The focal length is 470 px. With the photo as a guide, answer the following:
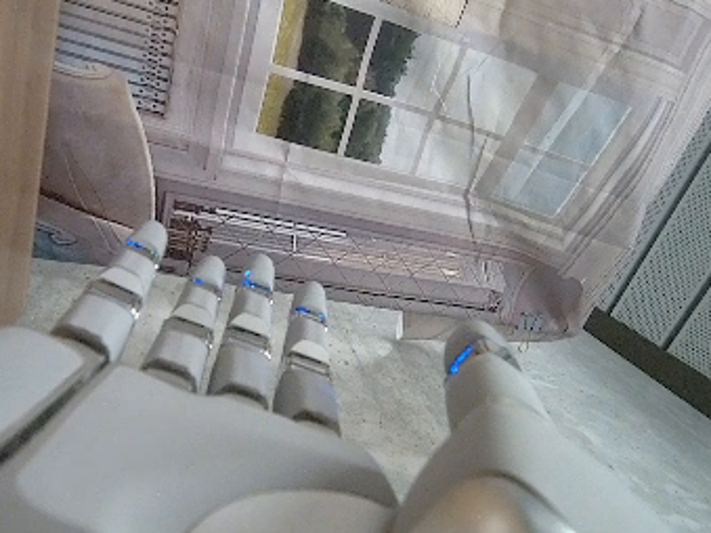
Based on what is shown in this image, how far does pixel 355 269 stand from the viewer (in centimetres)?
73.7

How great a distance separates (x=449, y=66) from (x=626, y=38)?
215 millimetres

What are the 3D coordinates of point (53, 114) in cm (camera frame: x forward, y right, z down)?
(50.9, -36.1, -16.9)

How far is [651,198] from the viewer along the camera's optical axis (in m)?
0.81

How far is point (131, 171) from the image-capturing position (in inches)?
22.04

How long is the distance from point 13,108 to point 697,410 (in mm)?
1580

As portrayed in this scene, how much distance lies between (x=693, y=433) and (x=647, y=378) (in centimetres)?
26.3

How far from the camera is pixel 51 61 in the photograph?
476 mm

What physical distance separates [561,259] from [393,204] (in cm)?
31.2

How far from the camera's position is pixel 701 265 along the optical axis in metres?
1.42

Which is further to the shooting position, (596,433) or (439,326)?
(596,433)

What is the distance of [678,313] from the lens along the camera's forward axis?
1.45m

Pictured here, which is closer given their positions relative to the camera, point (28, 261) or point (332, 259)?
point (28, 261)

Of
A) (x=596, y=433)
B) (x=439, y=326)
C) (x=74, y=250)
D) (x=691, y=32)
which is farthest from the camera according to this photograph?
(x=596, y=433)

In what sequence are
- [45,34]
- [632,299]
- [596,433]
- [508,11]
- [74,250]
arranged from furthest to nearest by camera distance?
[632,299] > [596,433] > [508,11] > [74,250] > [45,34]

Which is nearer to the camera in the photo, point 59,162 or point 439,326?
point 59,162

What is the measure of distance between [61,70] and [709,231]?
156.0cm

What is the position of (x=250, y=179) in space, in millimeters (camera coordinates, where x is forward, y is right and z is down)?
(638, -149, -111)

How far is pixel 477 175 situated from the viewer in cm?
76.2

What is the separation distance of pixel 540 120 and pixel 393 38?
0.788ft

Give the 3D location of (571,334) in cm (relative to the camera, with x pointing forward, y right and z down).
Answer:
(96.0, 39.2, 12.2)

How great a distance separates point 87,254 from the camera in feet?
1.91

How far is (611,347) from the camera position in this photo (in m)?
1.58
